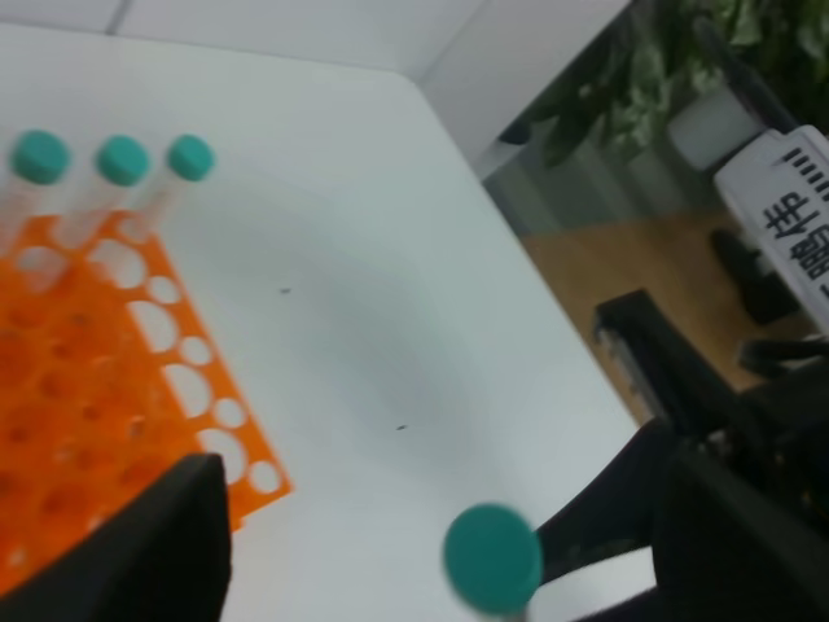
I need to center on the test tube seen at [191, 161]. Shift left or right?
Confirmed: left.
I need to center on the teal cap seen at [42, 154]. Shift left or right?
Confirmed: left.
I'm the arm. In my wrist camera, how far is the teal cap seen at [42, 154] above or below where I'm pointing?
That's 13 millimetres up, gripper frame.
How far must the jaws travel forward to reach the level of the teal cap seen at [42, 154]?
Around 204 millimetres forward.
